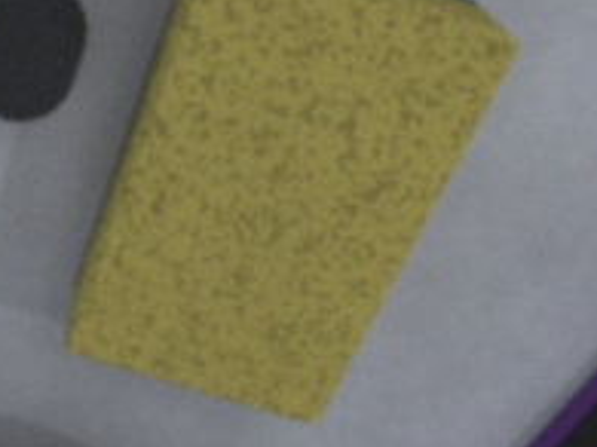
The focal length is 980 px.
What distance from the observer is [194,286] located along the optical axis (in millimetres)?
229

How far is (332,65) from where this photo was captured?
21.0 centimetres

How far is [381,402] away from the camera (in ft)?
0.952

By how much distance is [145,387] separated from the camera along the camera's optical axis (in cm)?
28.0

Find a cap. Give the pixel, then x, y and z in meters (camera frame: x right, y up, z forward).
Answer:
(22, 47), at (-0.058, 0.037, 0.204)

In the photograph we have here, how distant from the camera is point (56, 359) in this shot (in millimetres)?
273

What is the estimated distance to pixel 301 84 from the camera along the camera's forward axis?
8.29 inches

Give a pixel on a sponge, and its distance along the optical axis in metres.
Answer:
(280, 163), 0.218 metres
